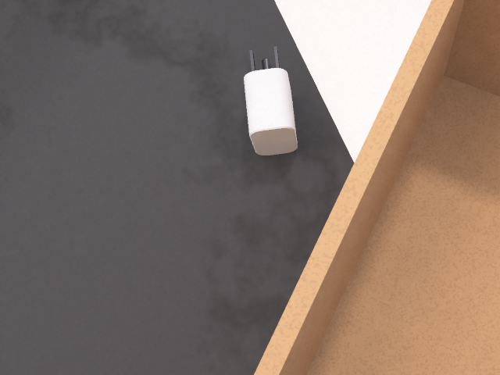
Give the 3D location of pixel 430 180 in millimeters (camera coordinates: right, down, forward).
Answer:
(92, -3, 378)

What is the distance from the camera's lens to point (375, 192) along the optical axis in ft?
0.991

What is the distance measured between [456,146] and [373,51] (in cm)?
7.0

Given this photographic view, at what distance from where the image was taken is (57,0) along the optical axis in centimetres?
44.1

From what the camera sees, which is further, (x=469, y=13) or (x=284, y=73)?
(x=284, y=73)

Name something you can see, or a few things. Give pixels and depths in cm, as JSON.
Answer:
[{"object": "charger", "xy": [269, 108], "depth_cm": 36.3}]

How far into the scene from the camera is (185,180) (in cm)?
39.9

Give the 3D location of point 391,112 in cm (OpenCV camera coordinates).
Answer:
(5.1, -2.7, 26.8)

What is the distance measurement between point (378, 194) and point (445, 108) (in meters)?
0.093

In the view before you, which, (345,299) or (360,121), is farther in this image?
(360,121)

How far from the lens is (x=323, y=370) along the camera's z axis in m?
0.359

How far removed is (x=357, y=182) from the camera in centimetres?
26.2

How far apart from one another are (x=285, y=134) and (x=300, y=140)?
29 millimetres

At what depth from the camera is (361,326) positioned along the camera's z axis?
14.27 inches

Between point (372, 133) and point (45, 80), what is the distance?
0.759 feet

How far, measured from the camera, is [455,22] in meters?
0.325

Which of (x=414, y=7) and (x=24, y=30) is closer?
(x=414, y=7)

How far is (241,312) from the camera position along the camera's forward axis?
0.375 meters
